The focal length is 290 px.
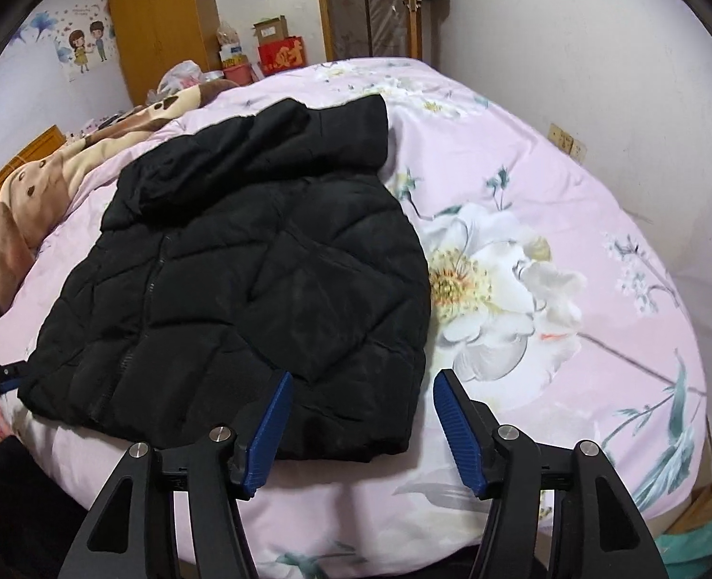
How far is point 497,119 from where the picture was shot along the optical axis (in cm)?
36.4

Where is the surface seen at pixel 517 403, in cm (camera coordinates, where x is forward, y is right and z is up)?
(13.2, 8.7, -6.1)

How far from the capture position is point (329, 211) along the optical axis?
9.95 inches

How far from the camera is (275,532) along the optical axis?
126mm

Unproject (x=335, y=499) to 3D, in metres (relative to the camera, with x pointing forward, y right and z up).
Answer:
(0.132, -0.012, -0.116)

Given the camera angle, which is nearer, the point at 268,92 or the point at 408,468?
the point at 408,468

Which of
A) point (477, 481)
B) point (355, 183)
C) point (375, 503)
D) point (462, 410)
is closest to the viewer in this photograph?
point (477, 481)

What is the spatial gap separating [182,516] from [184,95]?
1338 mm

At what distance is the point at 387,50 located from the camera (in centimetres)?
232.4

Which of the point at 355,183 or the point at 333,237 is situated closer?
the point at 333,237

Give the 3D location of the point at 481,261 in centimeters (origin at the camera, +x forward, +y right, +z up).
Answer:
(22.7, 10.3, 2.4)

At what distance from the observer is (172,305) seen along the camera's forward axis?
220 millimetres

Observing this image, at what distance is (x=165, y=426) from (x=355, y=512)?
12.9 cm

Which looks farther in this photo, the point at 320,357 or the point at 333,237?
the point at 333,237

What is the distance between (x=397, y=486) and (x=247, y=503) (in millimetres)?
99

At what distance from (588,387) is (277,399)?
0.17 metres

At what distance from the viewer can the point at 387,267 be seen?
199mm

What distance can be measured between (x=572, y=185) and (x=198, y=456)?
15.44 inches

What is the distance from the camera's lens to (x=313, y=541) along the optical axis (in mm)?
118

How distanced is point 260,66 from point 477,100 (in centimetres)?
258.1

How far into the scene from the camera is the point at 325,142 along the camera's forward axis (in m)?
0.33

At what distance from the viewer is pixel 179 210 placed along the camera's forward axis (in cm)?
30.5

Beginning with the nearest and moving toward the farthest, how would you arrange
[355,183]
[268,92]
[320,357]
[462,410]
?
1. [462,410]
2. [320,357]
3. [355,183]
4. [268,92]
